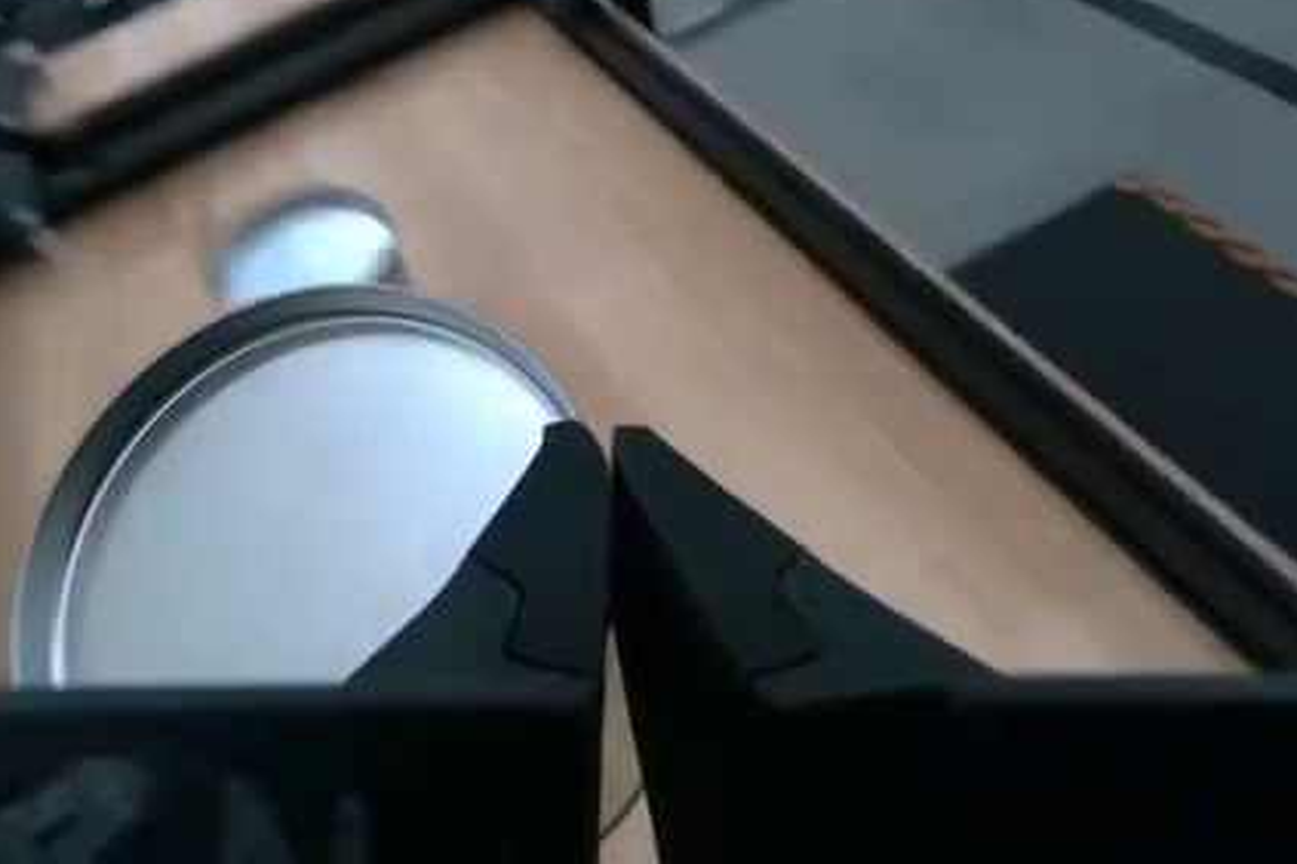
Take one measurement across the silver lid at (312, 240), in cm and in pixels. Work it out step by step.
True span ≈ 6.3 cm
Endpoints: (224, 253), (391, 230)
Span in the image = √((391 − 224)² + (253 − 230)²) = 169 px
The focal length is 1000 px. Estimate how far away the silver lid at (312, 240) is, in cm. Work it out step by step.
Depth = focal length × true span / span in the image = 1000 × 6.3 / 169 = 37.3 cm
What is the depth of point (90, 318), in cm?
49.8
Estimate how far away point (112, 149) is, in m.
0.561
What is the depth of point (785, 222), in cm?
43.2
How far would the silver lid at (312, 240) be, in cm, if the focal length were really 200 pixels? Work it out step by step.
Depth = focal length × true span / span in the image = 200 × 6.3 / 169 = 7.5 cm
